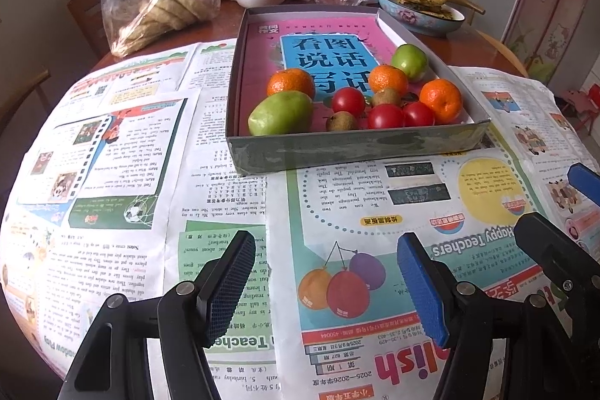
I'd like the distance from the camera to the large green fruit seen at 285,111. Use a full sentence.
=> The range from the camera to the large green fruit seen at 285,111 is 0.173 m.
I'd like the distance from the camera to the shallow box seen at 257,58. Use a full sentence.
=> The range from the camera to the shallow box seen at 257,58 is 0.287 m.
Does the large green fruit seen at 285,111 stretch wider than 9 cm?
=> No
